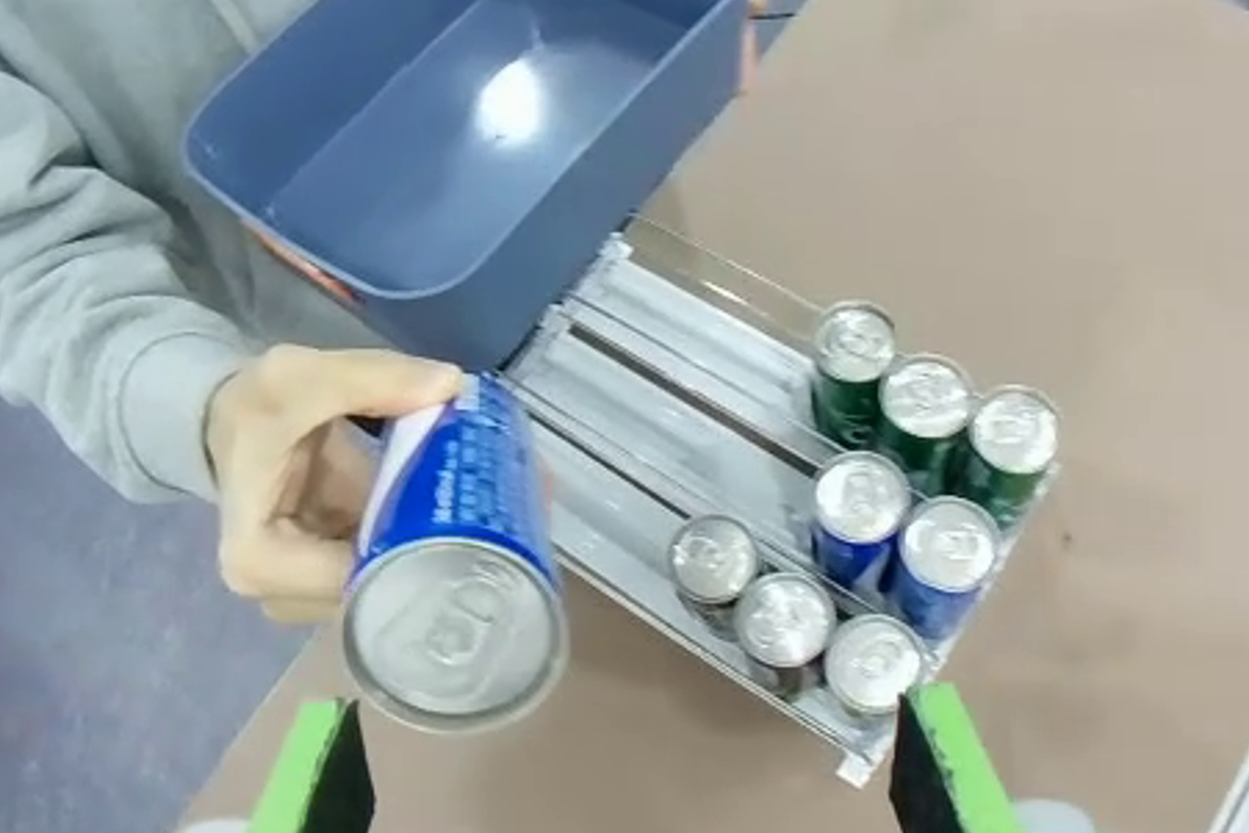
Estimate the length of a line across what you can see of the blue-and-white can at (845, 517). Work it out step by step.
Real span ≈ 4.7 cm
Edges: (812, 506), (896, 535)
Span in pixels = √((896 - 812)² + (535 - 506)²) = 89 px
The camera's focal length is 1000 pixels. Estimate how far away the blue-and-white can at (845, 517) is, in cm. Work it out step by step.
Depth = focal length × real span / span in pixels = 1000 × 4.7 / 89 = 52.8 cm
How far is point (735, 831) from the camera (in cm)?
59.2
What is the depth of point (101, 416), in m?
0.387
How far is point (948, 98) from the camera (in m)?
0.788
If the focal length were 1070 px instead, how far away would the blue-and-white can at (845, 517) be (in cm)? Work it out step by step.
Depth = focal length × real span / span in pixels = 1070 × 4.7 / 89 = 56.5 cm
